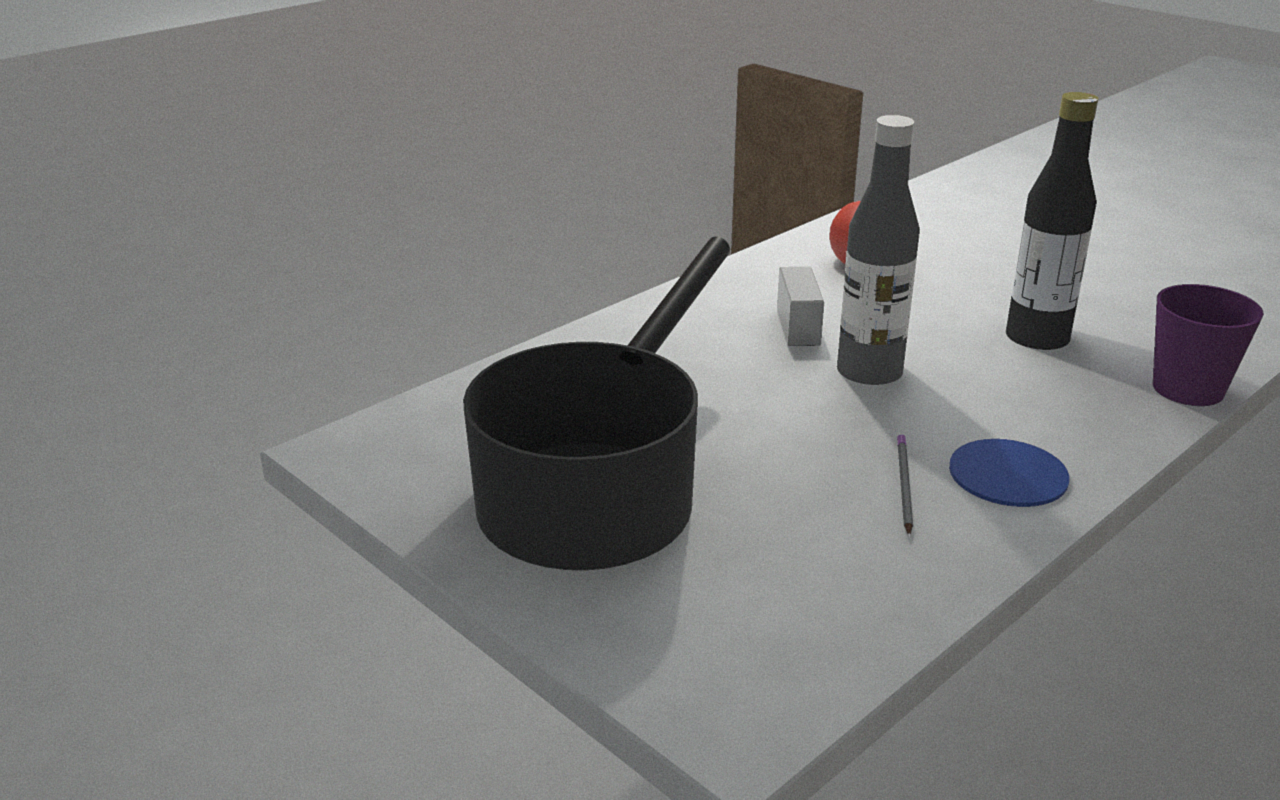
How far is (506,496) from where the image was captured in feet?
2.831

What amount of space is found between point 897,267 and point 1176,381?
26.2 cm

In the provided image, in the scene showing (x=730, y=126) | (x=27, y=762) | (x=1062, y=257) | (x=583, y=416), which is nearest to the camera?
(x=583, y=416)

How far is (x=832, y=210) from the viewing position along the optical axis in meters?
2.698

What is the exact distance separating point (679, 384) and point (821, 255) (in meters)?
0.470

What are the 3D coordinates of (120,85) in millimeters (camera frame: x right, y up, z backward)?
(-1798, 1089, -4297)

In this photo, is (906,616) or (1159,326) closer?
(906,616)

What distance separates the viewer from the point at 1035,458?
0.993m

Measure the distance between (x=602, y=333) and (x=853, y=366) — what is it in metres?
0.245

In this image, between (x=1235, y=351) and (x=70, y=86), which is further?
(x=70, y=86)

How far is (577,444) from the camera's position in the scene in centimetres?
101.3

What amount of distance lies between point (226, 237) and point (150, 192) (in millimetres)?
437

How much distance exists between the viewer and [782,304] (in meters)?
1.195

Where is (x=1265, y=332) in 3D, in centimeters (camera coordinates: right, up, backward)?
(60.0, 6.5, -119.1)

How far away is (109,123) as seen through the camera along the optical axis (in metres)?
3.931

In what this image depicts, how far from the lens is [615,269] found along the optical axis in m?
2.954

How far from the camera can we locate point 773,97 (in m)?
2.705

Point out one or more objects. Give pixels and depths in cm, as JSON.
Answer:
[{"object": "pencil", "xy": [905, 484], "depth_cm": 95.7}, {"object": "pot", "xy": [588, 421], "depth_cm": 100.4}]
